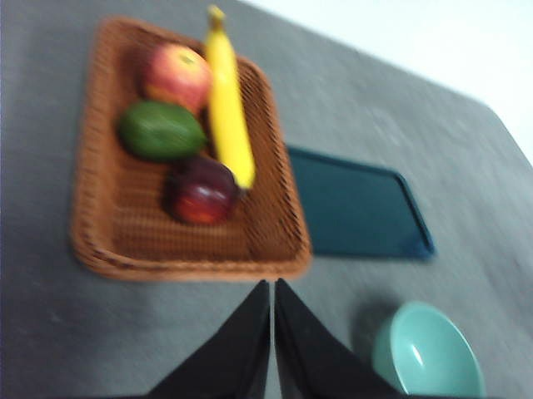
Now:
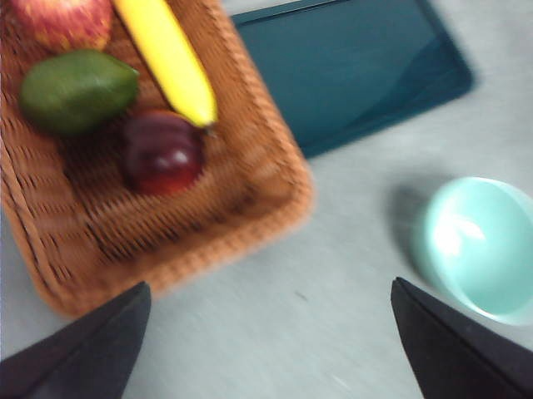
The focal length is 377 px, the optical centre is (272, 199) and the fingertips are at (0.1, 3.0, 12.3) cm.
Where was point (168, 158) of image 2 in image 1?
[214, 189]
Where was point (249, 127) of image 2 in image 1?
[272, 202]
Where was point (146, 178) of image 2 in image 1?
[190, 198]
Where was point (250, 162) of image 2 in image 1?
[261, 230]
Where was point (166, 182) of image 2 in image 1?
[201, 208]
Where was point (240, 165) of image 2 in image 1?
[250, 231]
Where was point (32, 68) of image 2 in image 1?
[141, 102]
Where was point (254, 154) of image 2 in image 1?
[268, 223]
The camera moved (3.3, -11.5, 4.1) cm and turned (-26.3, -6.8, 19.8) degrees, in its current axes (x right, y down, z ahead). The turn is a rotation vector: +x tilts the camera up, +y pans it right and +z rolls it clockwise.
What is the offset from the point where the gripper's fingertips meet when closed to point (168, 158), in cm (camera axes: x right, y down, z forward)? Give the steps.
Same point in image 1: (214, 189)
Lens distortion: small
Without the rotation = (214, 189) rotated by (26.3, 6.8, -19.8) degrees = (223, 21)
Parallax in y = 21 - 158 = -137 px
Pixels from centre = 21 - 199 = -178 px
Depth = (focal length × move down - pixels from centre × move ahead) / parallax = (377 × (-11.5) - (-178) × 4.1) / (-137) = (-4335.5 - (-729.8)) / (-137) = -3605.7 / (-137) = 26.3 cm
Right of the camera = (x - centre x) × depth / focal length = (168 - 272) × 26.3 / 377 = -7.3 cm
Down from the camera = (y - centre y) × depth / focal length = (158 - 199) × 26.3 / 377 = -2.9 cm
From the fingertips = (right, down, depth) - fingertips = (-7.3, -2.9, 26.3) - (0.1, 3.0, 12.3) = (-7.4, -5.9, 14.0) cm
Between the fingers? no
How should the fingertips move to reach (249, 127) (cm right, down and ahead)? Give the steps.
Same point in image 1: (272, 202)
Lens distortion: small
Without the rotation = (272, 202) rotated by (26.3, 6.8, -19.8) degrees = (288, 11)
Parallax in y = 11 - 127 = -116 px
Pixels from centre = 11 - 199 = -188 px
Depth = (focal length × move down - pixels from centre × move ahead) / parallax = (377 × (-11.5) - (-188) × 4.1) / (-116) = (-4335.5 - (-770.8)) / (-116) = -3564.7 / (-116) = 30.7 cm
Right of the camera = (x - centre x) × depth / focal length = (249 - 272) × 30.7 / 377 = -1.9 cm
Down from the camera = (y - centre y) × depth / focal length = (127 - 199) × 30.7 / 377 = -5.9 cm
From the fingertips = (right, down, depth) - fingertips = (-1.9, -5.9, 30.7) - (0.1, 3.0, 12.3) = (-2.0, -8.9, 18.4) cm
Between the fingers? no
